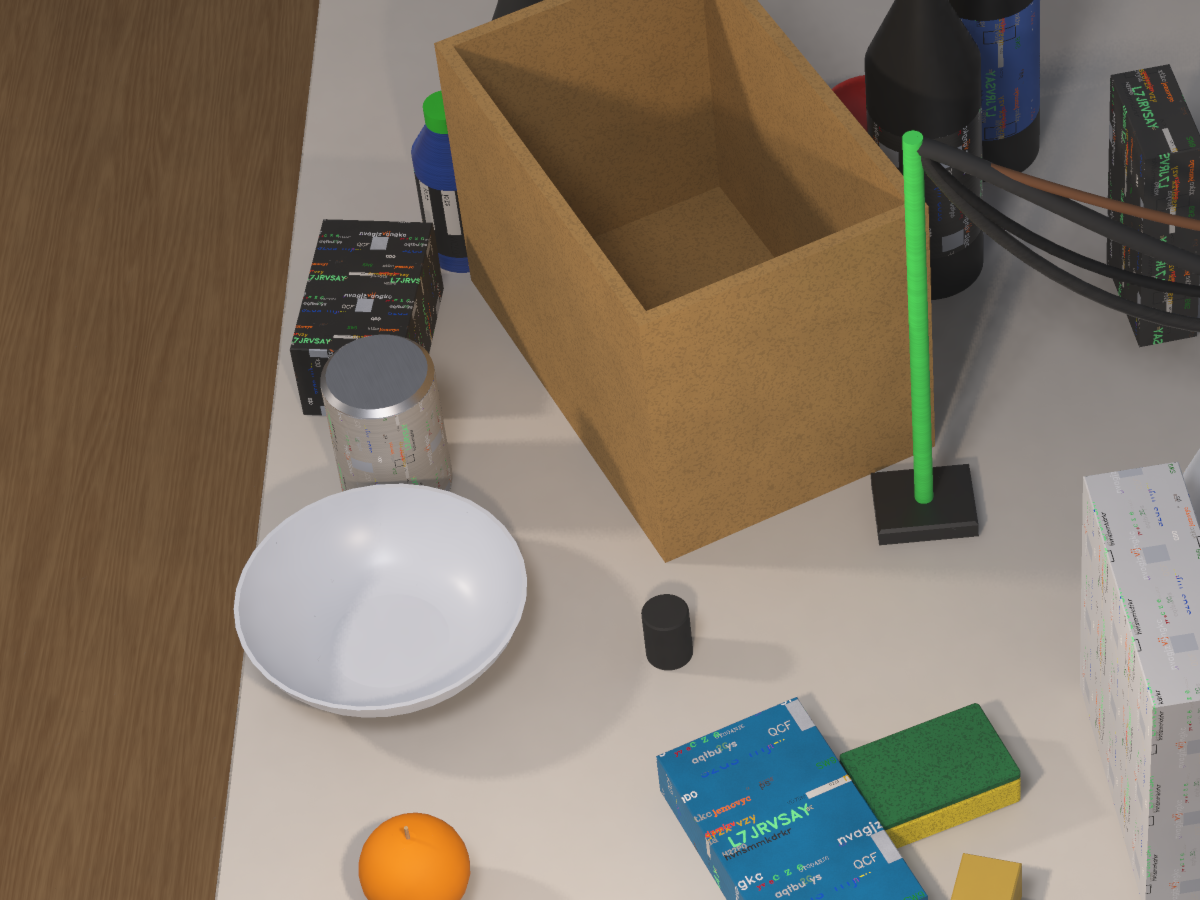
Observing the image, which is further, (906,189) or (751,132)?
(751,132)

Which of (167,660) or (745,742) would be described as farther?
(167,660)

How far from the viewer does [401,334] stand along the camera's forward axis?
97.74 inches

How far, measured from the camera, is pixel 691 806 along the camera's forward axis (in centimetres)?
223.7

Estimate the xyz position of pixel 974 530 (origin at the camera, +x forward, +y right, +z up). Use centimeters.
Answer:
(240.1, 24.1, -5.2)

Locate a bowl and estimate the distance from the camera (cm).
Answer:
(381,599), 240.9 cm

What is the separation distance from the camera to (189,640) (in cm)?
333.1

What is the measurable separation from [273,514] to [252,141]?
1349mm

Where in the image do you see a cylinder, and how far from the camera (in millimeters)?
[667,632], 2326 millimeters

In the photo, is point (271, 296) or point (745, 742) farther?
point (271, 296)

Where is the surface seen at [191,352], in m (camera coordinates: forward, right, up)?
(3.574, -0.391, 0.093)

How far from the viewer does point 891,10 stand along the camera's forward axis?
241.1cm

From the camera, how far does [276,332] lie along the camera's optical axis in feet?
11.75

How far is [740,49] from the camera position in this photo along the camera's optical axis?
248.4 centimetres

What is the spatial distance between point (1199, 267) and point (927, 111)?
246 millimetres

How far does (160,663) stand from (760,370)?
1126mm

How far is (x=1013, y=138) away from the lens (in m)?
2.60

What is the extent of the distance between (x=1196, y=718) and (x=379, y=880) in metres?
0.49

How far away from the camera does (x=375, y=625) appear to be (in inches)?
94.30
